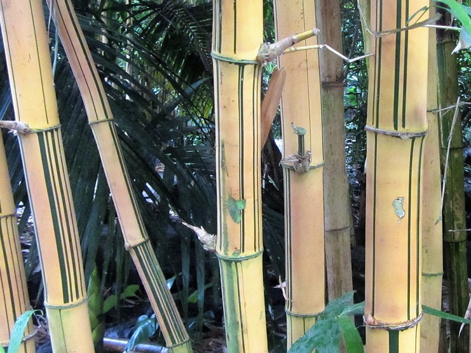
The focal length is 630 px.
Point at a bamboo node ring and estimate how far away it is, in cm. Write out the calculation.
Location: (396, 132)
Edges: (365, 129), (426, 135)
Span in the image = √((426 − 365)² + (135 − 129)²) = 61 px
Actual span ≈ 8.2 cm
Depth = focal length × actual span / span in the image = 630 × 8.2 / 61 = 84.7 cm
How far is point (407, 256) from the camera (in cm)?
89.8
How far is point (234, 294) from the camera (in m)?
0.961
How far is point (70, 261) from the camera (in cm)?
113.1
